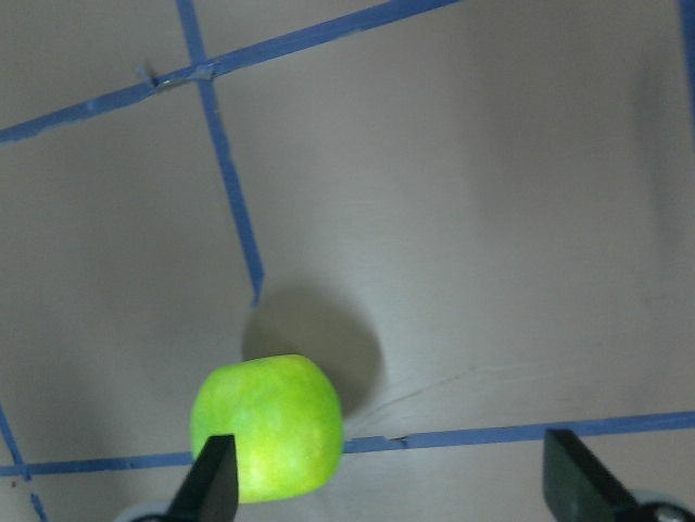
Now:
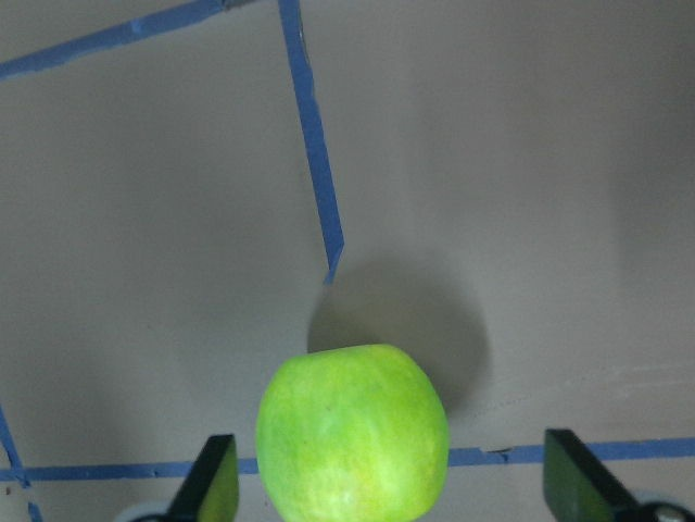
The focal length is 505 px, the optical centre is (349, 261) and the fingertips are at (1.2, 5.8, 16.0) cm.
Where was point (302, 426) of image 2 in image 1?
[217, 421]
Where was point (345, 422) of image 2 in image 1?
[248, 417]
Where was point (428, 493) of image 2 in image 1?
[316, 469]
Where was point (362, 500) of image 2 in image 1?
[260, 475]
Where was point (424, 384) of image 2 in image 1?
[318, 385]
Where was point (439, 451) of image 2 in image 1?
[327, 438]
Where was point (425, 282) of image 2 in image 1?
[329, 303]
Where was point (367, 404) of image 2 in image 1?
[265, 402]
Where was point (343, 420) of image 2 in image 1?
[246, 415]
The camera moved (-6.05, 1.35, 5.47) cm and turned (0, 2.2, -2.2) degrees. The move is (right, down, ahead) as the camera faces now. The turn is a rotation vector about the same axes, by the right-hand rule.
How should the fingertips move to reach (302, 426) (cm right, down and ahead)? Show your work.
Match in image 1: (217, 421)
Lens distortion: small
With the camera's turn undone = (217, 421) rotated by (0, -2.2, 2.2) degrees = (190, 417)
Shift in x = 190 - 302 = -112 px
Pixels from centre = 190 - 349 = -159 px
Depth = (focal length * move right - pixels from centre * move ahead) / shift = (505 * (-6.05) - (-159) * 5.47) / (-112) = (-3055.25 - (-869.73)) / (-112) = -2185.52 / (-112) = 19.5 cm
Right of the camera = (x - centre x) * depth / focal length = (302 - 349) * 19.5 / 505 = -1.8 cm
Down from the camera = (y - centre y) * depth / focal length = (426 - 261) * 19.5 / 505 = 6.4 cm
From the fingertips = (right, down, depth) - fingertips = (-1.8, 6.4, 19.5) - (1.2, 5.8, 16.0) = (-3.0, 0.6, 3.5) cm
Between the fingers? no
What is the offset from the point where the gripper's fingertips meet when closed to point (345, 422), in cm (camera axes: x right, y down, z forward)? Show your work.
Match in image 1: (248, 417)
Lens distortion: small
With the camera's turn undone = (248, 417) rotated by (0, -2.2, 2.2) degrees = (222, 414)
Shift in x = 222 - 345 = -123 px
Pixels from centre = 222 - 349 = -127 px
Depth = (focal length * move right - pixels from centre * move ahead) / shift = (505 * (-6.05) - (-127) * 5.47) / (-123) = (-3055.25 - (-694.69)) / (-123) = -2360.56 / (-123) = 19.2 cm
Right of the camera = (x - centre x) * depth / focal length = (345 - 349) * 19.2 / 505 = -0.2 cm
Down from the camera = (y - centre y) * depth / focal length = (422 - 261) * 19.2 / 505 = 6.1 cm
From the fingertips = (right, down, depth) - fingertips = (-0.2, 6.1, 19.2) - (1.2, 5.8, 16.0) = (-1.4, 0.3, 3.2) cm
Between the fingers? no
